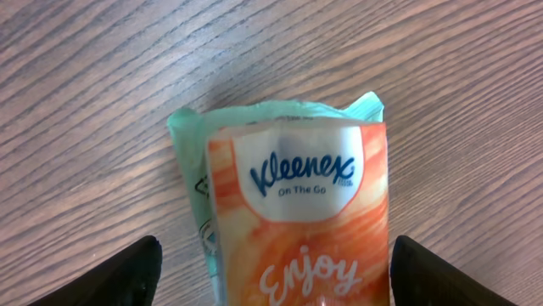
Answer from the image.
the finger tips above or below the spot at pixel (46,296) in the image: Above.
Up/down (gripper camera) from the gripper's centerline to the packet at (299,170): Up.
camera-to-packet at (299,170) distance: 8 cm.
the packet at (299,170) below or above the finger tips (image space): Above.
